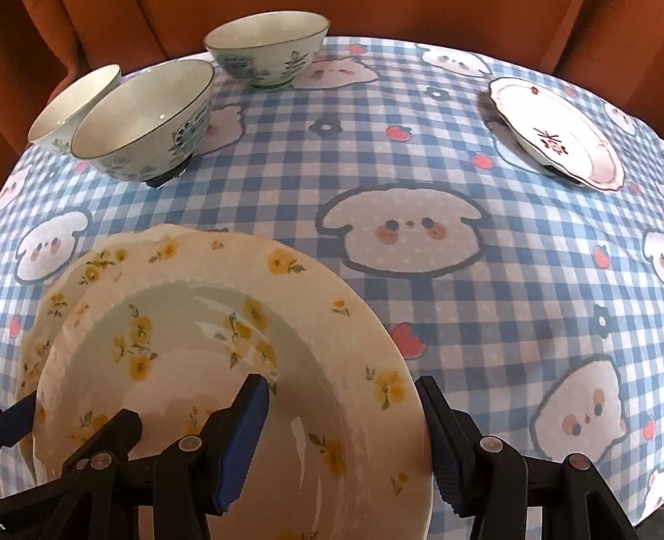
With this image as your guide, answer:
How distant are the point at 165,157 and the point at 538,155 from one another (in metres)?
0.307

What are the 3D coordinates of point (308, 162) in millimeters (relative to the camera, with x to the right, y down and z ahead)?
(-18, -86, 240)

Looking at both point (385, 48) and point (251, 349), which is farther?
point (385, 48)

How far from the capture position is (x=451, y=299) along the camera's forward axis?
0.188m

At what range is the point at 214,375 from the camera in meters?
0.130

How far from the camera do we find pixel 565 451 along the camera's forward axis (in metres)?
0.140

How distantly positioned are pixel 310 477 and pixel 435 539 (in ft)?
0.335

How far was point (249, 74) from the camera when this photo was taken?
25.1cm

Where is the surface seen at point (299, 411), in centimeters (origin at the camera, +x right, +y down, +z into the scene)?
(-1.3, 5.4, 11.2)

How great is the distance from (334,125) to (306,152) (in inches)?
1.77

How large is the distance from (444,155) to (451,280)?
12.1cm

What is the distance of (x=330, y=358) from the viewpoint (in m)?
0.104

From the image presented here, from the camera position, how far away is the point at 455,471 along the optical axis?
63 mm

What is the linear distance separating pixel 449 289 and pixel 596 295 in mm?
142

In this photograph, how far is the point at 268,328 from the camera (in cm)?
12.1

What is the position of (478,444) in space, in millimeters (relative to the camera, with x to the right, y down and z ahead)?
(39, 45, 68)

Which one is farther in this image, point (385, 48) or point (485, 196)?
point (385, 48)

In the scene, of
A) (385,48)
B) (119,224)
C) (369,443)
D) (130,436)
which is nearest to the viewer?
(369,443)

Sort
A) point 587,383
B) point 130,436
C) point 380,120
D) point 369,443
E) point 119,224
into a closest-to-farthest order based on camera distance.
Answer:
point 369,443, point 130,436, point 587,383, point 119,224, point 380,120

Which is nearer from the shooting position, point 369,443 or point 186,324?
point 369,443

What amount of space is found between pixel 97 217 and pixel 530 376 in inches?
14.14

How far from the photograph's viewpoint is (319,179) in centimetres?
23.2

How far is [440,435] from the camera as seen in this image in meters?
0.077
